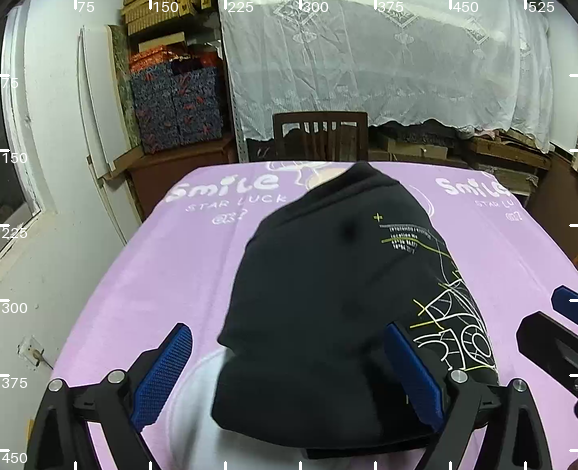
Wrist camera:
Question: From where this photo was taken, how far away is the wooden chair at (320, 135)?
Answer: 890 mm

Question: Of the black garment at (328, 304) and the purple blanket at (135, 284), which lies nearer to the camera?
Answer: The black garment

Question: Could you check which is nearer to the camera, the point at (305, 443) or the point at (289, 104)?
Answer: The point at (305, 443)

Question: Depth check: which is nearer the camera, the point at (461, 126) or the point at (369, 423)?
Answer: The point at (369, 423)

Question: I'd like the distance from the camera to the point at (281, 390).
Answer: 103 mm

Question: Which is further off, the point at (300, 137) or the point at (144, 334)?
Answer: The point at (300, 137)

